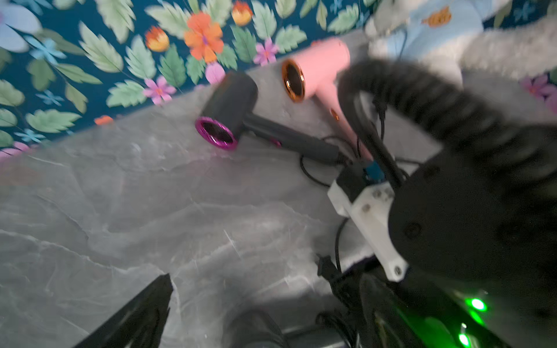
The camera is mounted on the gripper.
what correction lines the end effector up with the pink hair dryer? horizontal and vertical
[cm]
7.1 cm right, 8.7 cm up
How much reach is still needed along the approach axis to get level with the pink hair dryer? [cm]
31.4 cm
